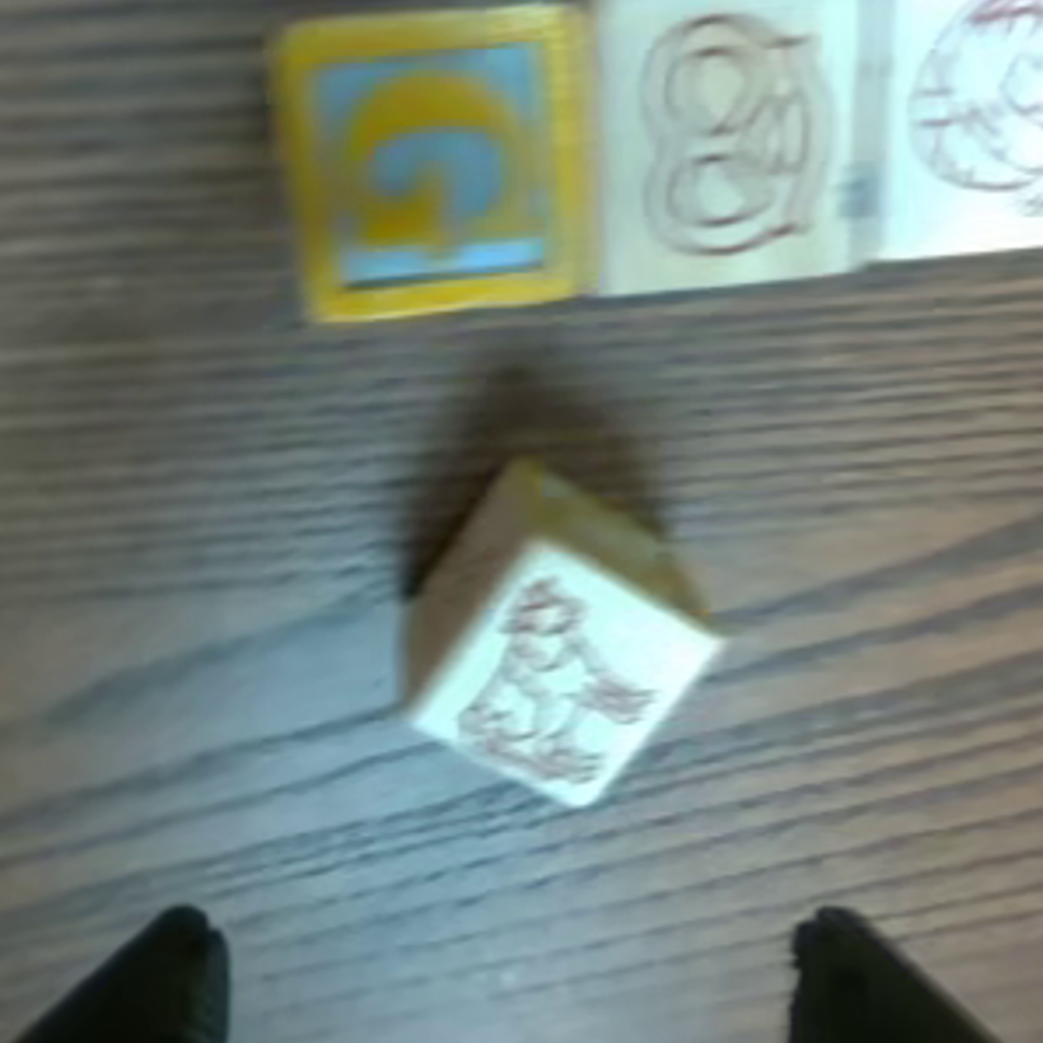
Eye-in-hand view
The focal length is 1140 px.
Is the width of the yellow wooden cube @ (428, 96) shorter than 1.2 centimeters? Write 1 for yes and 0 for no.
0
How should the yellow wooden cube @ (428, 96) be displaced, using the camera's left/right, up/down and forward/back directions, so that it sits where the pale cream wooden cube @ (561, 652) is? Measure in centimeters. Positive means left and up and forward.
[-1.5, -5.7, +2.7]
